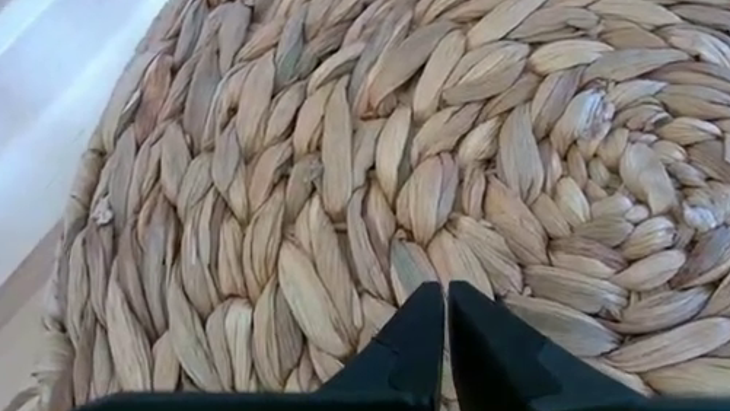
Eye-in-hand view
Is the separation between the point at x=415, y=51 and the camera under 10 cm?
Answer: No.
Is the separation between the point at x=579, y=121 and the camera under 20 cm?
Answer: Yes.
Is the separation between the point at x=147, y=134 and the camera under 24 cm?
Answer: Yes.
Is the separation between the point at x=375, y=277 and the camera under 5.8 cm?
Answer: No.
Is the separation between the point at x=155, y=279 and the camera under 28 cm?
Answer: Yes.
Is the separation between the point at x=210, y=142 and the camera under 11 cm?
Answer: No.
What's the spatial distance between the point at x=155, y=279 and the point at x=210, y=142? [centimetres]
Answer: 5.4
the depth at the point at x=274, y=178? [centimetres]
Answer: 16.8
